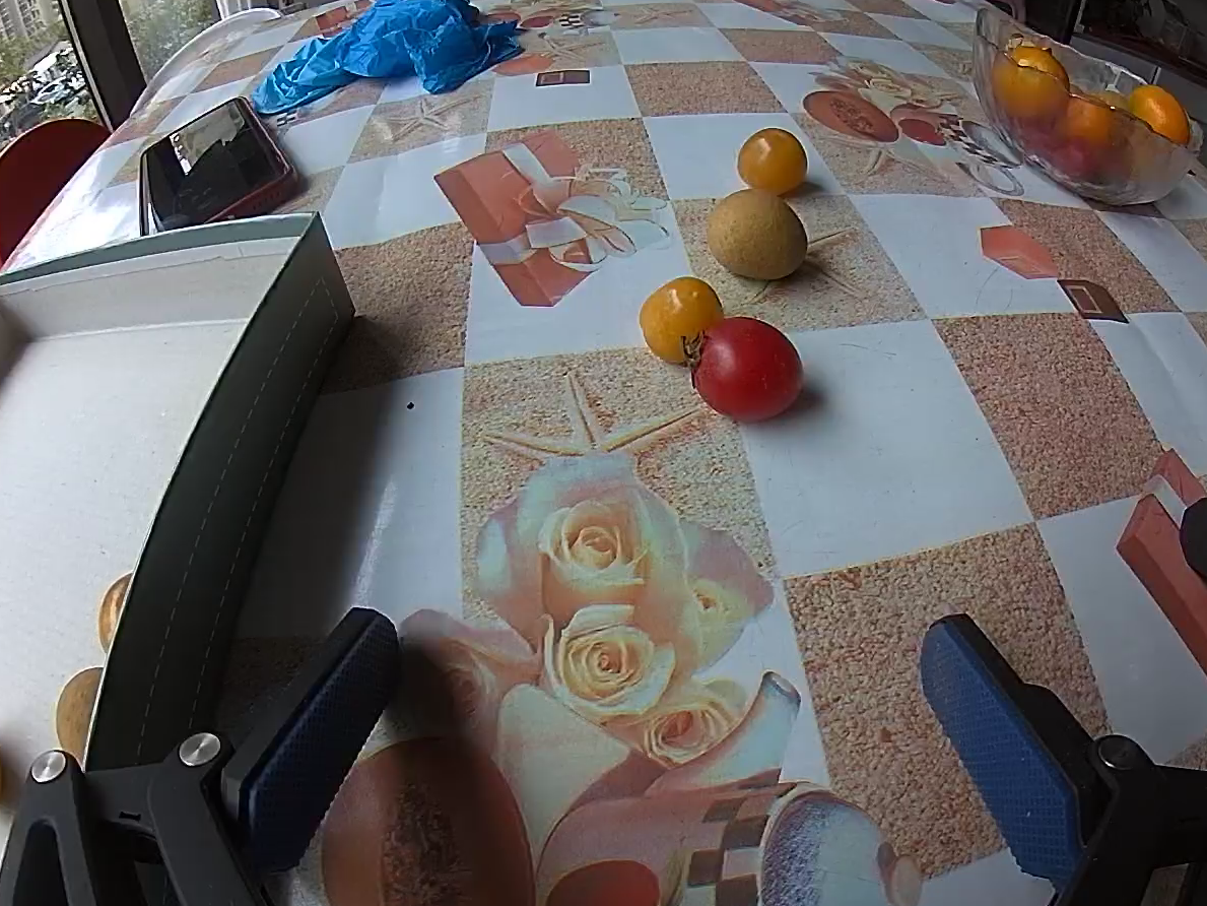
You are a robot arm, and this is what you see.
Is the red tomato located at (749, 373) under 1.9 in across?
yes

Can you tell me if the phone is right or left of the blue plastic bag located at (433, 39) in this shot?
left

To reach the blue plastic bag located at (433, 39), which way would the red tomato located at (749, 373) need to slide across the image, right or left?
left

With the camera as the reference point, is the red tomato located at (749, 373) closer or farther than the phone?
closer

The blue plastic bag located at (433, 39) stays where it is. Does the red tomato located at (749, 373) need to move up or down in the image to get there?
up

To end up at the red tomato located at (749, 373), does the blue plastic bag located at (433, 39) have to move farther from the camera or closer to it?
closer

